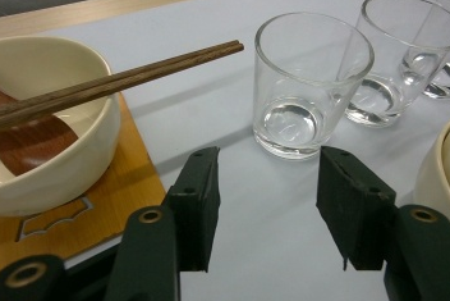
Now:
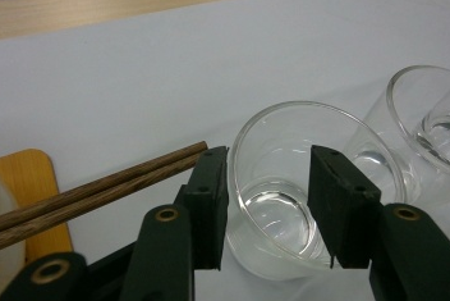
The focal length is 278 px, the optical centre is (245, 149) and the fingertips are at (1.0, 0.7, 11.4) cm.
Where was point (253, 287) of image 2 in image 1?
[276, 165]
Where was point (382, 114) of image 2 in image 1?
[368, 27]
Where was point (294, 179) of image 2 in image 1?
[306, 96]
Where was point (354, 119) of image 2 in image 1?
[347, 26]
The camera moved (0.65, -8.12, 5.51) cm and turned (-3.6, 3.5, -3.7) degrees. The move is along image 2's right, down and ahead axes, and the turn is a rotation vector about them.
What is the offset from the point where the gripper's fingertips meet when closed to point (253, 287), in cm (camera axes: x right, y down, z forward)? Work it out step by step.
Same point in image 1: (276, 165)
Lens distortion: small
Without the rotation = (276, 165) rotated by (3.6, -3.5, 3.7) degrees = (258, 149)
Disparity in y = 149 - 287 = -138 px
Pixels from centre = 149 - 149 = 0 px
Depth = (focal length · move down - pixels from centre · move ahead) / disparity = (278 · (-8.12) - 0 · 5.51) / (-138) = (-2257.36 - 0) / (-138) = -2257.36 / (-138) = 16.4 cm
Right of the camera = (x - centre x) · depth / focal length = (253 - 245) · 16.4 / 278 = 0.5 cm
Down from the camera = (y - centre y) · depth / focal length = (287 - 149) · 16.4 / 278 = 8.1 cm
From the fingertips = (right, down, depth) - fingertips = (0.5, 8.1, 16.4) - (1.0, 0.7, 11.4) = (-0.5, 7.4, 5.0) cm
If I closed now, would that point be between the fingertips? no
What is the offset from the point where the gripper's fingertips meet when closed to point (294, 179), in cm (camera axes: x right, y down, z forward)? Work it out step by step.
Same point in image 1: (306, 96)
Lens distortion: small
Without the rotation = (306, 96) rotated by (3.6, -3.5, 3.7) degrees = (293, 82)
Disparity in y = 82 - 179 = -97 px
Pixels from centre = 82 - 149 = -67 px
Depth = (focal length · move down - pixels from centre · move ahead) / disparity = (278 · (-8.12) - (-67) · 5.51) / (-97) = (-2257.36 - (-369.17)) / (-97) = -1888.19 / (-97) = 19.5 cm
Right of the camera = (x - centre x) · depth / focal length = (294 - 245) · 19.5 / 278 = 3.4 cm
Down from the camera = (y - centre y) · depth / focal length = (179 - 149) · 19.5 / 278 = 2.1 cm
From the fingertips = (right, down, depth) - fingertips = (3.4, 2.1, 19.5) - (1.0, 0.7, 11.4) = (2.4, 1.4, 8.1) cm
If I closed now, would that point be between the fingertips? no
